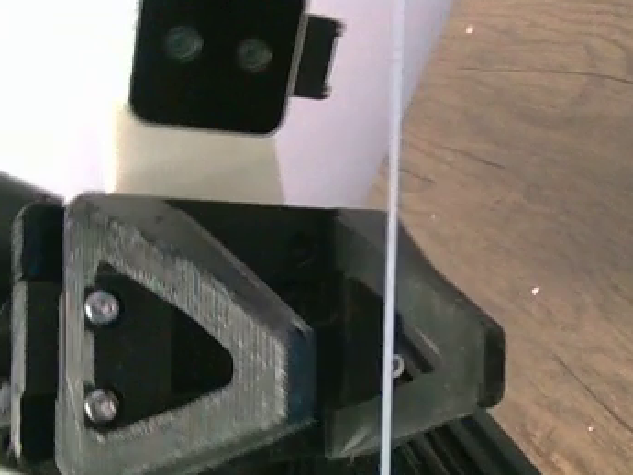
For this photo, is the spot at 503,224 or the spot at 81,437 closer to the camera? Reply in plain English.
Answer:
The spot at 81,437 is the nearer one.
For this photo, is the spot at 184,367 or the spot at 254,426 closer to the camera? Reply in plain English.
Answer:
The spot at 254,426 is the nearer one.
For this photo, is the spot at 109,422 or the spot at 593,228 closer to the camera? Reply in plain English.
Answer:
The spot at 109,422 is the nearer one.
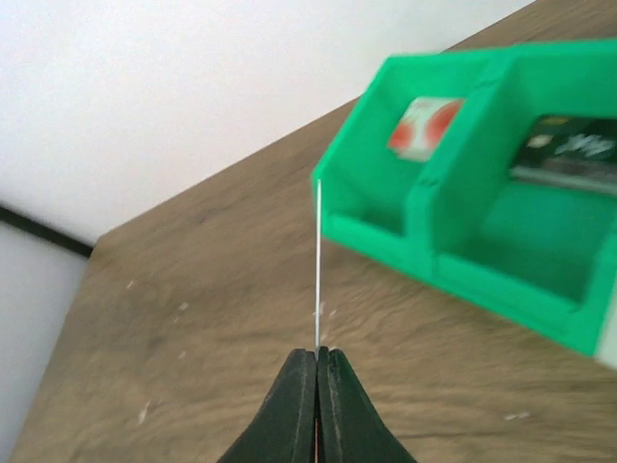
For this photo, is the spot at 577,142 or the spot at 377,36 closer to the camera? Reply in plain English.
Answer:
The spot at 577,142 is the nearer one.
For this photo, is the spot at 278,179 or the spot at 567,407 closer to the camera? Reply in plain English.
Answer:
The spot at 567,407 is the nearer one.
